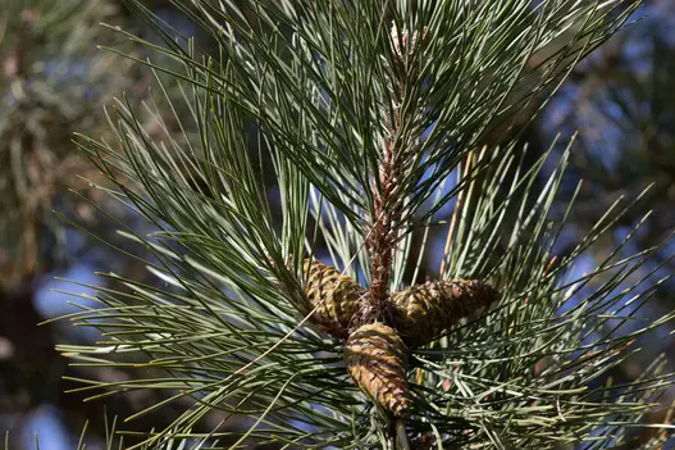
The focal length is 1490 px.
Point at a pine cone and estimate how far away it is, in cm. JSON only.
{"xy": [438, 307], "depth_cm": 83.9}
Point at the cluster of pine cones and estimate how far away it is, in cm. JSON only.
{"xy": [393, 331], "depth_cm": 81.6}
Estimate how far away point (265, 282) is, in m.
0.843
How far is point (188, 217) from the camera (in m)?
0.834
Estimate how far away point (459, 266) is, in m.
0.935
